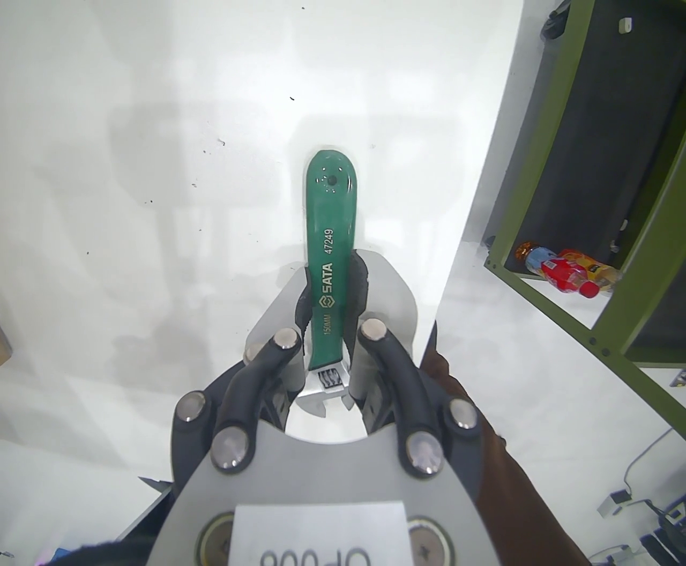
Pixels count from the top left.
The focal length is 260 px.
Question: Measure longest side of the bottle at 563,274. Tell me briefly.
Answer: Somewhere around 19.8 cm.

